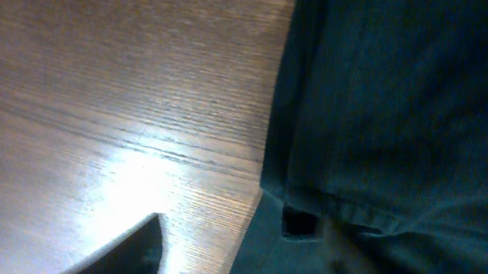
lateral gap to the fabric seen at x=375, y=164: Right: 0.060 m
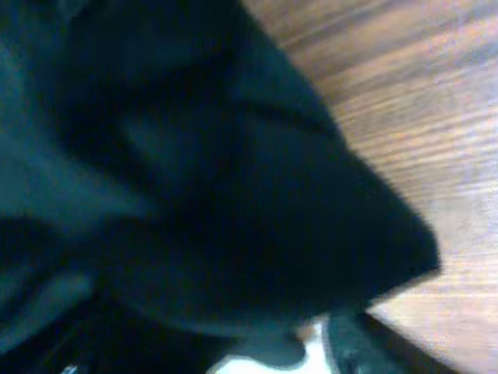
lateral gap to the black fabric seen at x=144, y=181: Left: 0.027 m
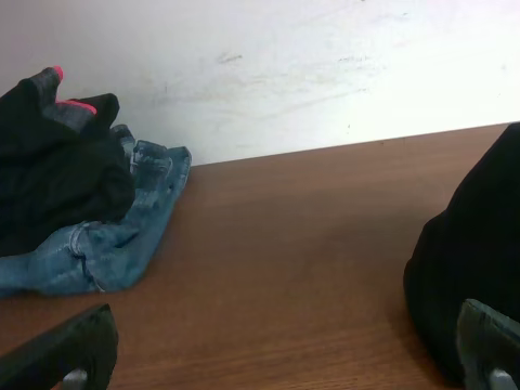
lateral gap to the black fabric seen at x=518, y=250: Right: 0.168 m
